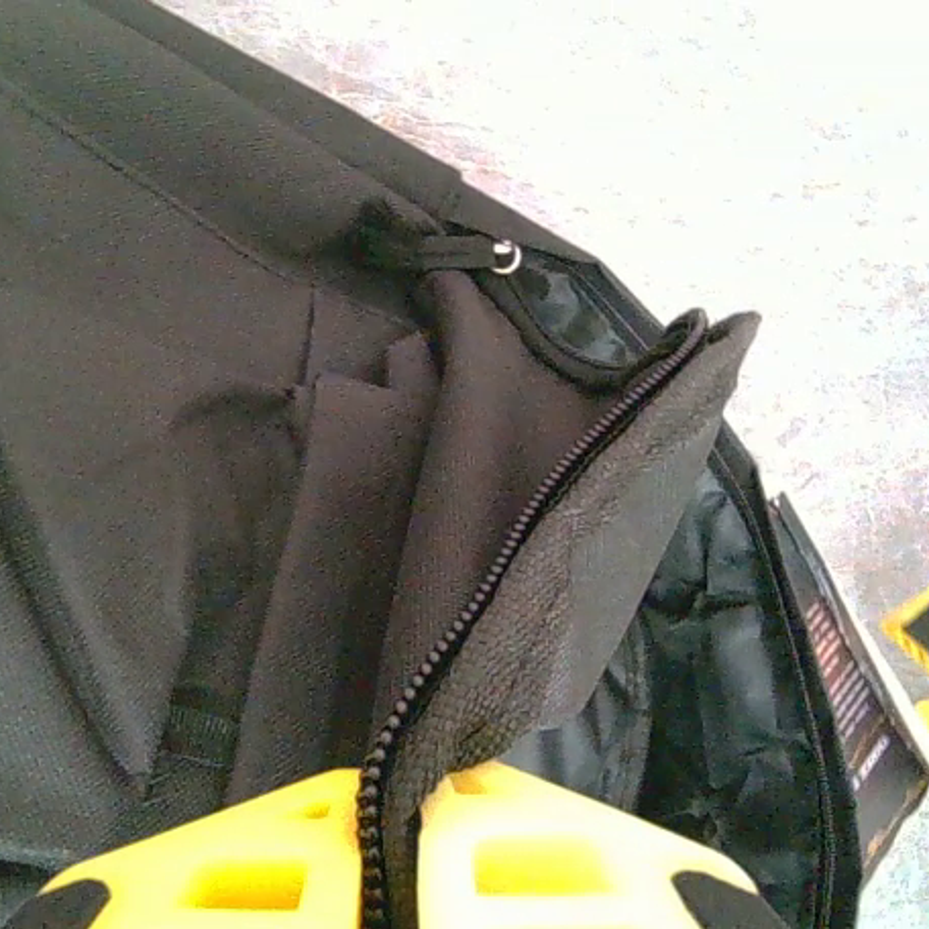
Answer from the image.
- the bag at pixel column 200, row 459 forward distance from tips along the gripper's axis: 6.4in
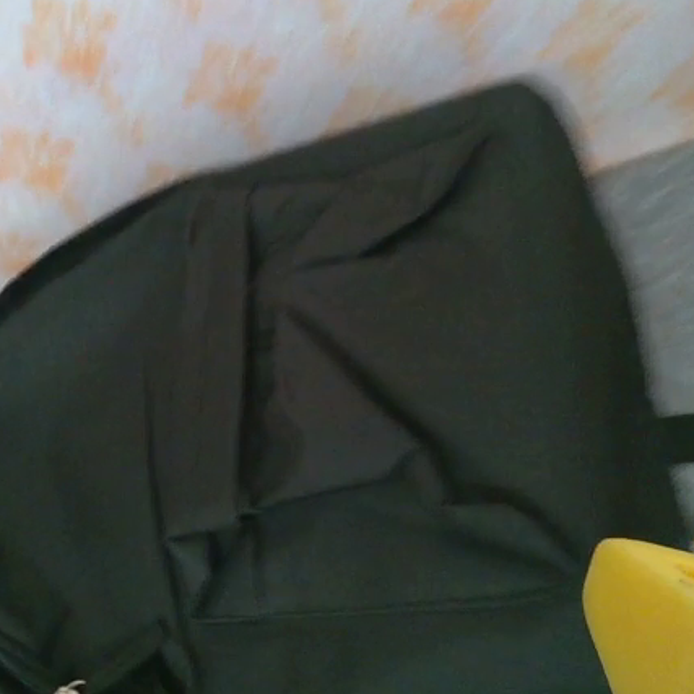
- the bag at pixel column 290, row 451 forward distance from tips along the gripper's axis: 6.2in
